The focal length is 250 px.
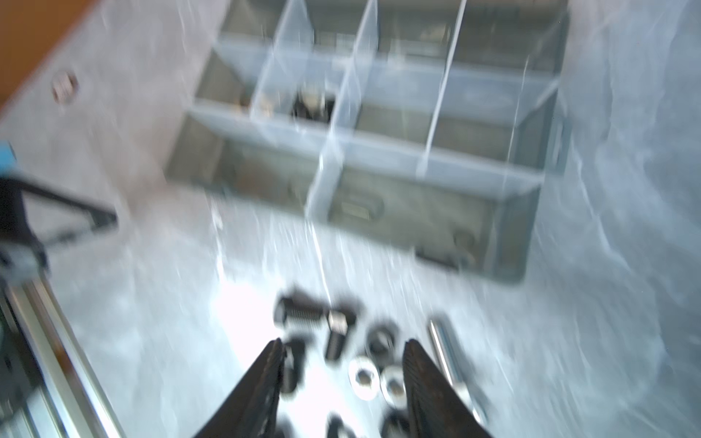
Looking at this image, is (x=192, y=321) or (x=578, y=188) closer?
(x=578, y=188)

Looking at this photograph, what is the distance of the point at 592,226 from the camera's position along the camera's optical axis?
19.2cm

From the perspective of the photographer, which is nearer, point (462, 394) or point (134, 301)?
point (462, 394)

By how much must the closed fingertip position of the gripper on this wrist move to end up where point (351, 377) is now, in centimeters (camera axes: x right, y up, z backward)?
(0.8, -7.3, -10.2)

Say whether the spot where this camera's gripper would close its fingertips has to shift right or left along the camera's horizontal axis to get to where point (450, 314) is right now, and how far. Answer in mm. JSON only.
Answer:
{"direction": "right", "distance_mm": 90}

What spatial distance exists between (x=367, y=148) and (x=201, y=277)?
0.682ft

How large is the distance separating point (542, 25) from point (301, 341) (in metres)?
0.313

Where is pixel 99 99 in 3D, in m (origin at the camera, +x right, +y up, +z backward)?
(-0.332, 0.144, -0.334)

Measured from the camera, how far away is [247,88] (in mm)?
282

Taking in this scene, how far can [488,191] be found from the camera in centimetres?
19.4

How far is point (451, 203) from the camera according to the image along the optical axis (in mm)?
214

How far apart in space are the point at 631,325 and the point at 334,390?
0.227m

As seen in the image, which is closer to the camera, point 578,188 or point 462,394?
point 462,394

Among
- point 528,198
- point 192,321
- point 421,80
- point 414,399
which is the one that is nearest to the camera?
point 414,399

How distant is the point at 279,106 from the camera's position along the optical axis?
0.788 feet

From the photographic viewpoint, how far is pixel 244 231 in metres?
0.252

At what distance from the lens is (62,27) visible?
0.372 metres

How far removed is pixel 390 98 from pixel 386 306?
177mm

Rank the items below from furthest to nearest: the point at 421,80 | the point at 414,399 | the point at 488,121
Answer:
the point at 488,121 > the point at 421,80 > the point at 414,399

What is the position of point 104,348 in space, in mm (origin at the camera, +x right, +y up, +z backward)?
(-252, -136, -261)

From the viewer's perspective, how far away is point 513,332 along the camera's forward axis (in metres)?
0.190

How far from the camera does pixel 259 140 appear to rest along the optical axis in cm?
25.5

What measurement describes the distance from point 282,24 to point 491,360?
0.313 m

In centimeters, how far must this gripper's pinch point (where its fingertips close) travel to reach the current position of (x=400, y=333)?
13.0

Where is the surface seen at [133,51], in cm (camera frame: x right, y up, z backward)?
(-28.8, 20.8, -33.8)

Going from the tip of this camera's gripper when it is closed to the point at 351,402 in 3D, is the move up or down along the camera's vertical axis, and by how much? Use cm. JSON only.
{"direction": "down", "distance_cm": 9.7}

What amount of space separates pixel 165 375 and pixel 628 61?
0.500 metres
